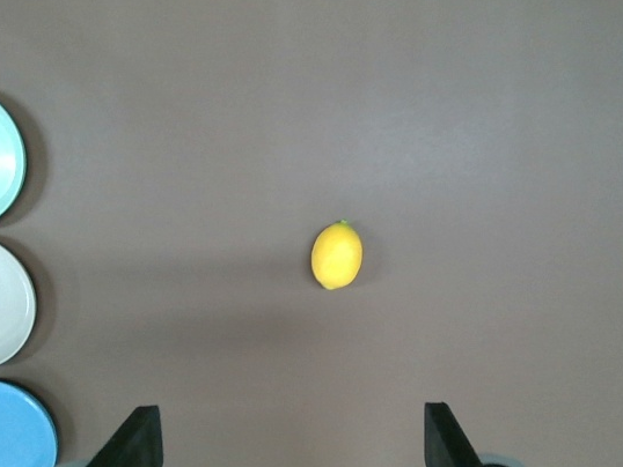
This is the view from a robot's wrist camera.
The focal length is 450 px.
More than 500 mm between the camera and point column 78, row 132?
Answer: Yes
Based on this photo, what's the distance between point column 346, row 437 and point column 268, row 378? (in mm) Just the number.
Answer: 146
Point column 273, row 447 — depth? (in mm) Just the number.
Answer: 658
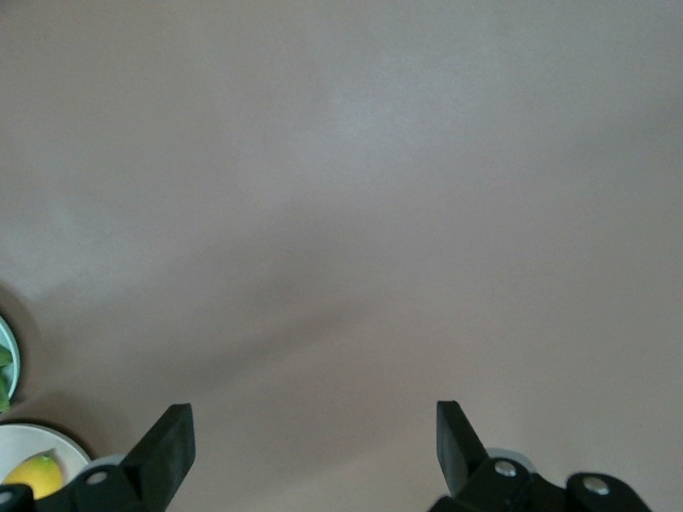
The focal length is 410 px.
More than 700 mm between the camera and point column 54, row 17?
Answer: No
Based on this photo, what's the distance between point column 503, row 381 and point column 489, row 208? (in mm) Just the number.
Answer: 230
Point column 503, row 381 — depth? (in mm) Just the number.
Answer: 542
